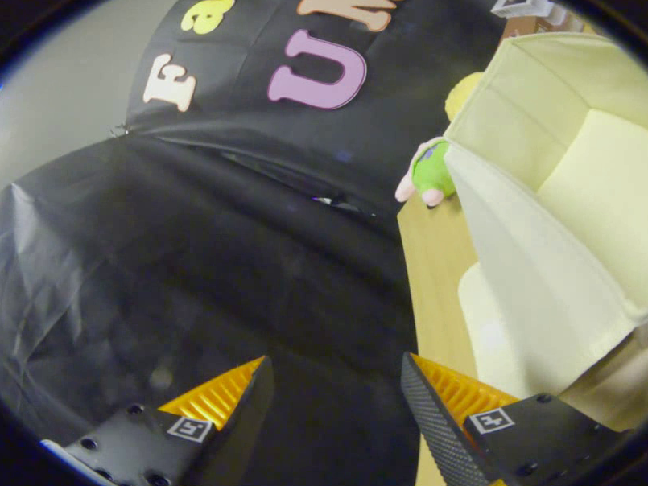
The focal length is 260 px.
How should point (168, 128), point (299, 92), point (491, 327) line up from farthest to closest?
point (168, 128), point (299, 92), point (491, 327)

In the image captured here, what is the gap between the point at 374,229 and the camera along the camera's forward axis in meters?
0.919

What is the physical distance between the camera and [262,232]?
2.352 ft

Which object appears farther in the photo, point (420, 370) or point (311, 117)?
point (311, 117)

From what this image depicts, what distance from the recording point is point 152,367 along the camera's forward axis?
14.17 inches

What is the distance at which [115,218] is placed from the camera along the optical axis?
558 millimetres

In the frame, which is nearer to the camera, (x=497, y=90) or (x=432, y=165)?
(x=497, y=90)

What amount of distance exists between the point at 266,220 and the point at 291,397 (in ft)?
1.807

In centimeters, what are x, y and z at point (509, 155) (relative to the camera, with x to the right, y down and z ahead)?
(21.3, -12.2, 23.6)

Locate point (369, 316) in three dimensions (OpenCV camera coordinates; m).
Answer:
(0.115, 0.212, 0.634)

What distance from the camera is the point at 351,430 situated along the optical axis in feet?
1.273

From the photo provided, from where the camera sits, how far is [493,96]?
0.200 m

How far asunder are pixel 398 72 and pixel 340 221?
0.609m

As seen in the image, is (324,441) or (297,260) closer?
(324,441)

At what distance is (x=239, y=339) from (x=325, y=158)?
0.712 m

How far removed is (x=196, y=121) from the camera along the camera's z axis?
83.0cm

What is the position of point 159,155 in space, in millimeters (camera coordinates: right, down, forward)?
(-618, -383, 802)

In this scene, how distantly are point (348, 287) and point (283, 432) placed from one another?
0.441 m

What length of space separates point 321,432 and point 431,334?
0.302 metres

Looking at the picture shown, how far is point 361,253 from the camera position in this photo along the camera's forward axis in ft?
2.707

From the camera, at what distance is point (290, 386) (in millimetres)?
434

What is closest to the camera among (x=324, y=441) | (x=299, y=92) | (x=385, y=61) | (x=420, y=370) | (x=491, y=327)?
(x=420, y=370)

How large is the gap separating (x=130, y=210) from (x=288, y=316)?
55.7 cm
